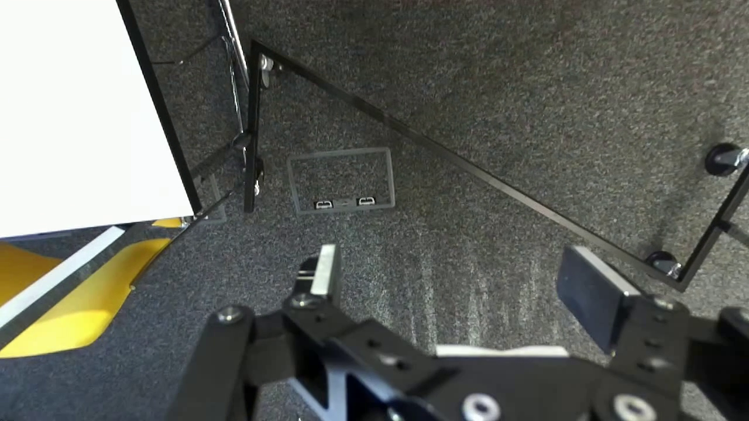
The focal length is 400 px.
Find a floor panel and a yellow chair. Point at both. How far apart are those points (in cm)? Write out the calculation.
Floor panel: pixel (344, 178), depth ≈ 133.5 cm
Yellow chair: pixel (88, 318), depth ≈ 68.0 cm
Offset across the image ≈ 49.2 cm
Depth offset = 133.5 − 68.0 = 65.5 cm
Total distance = √(offset across the image² + depth offset²) = √(49.2² + 65.5²) = 81.9 cm
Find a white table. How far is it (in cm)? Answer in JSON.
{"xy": [82, 117], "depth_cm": 52.0}
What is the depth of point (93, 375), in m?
1.801
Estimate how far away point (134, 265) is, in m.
0.777
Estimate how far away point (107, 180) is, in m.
0.558
